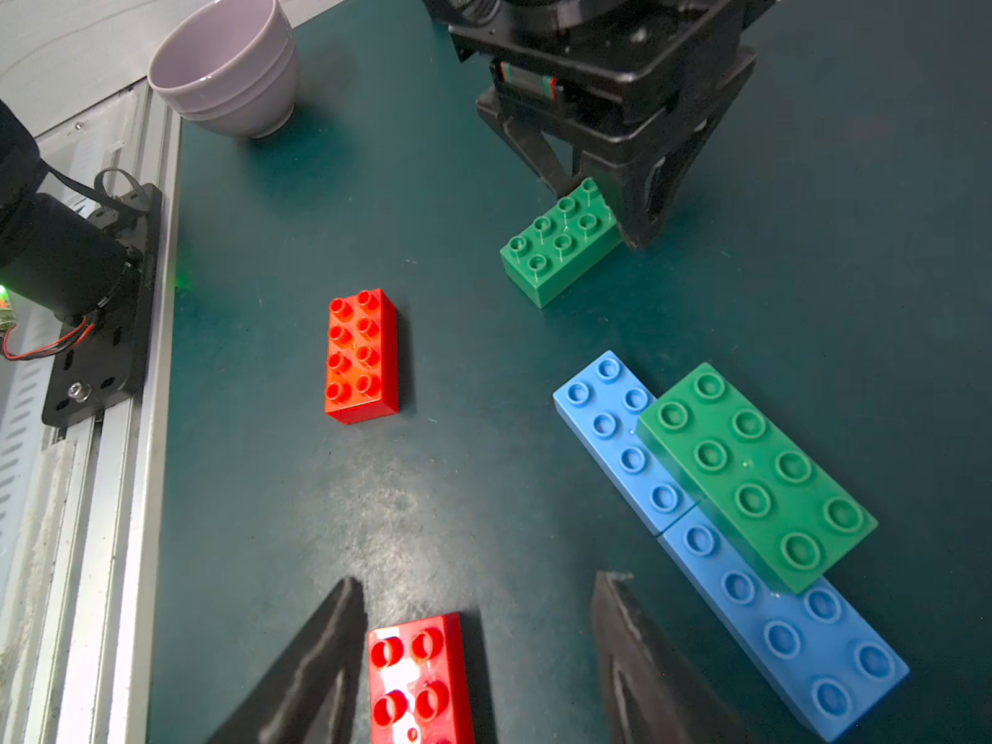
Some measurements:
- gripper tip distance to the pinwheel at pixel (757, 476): 4.2 inches
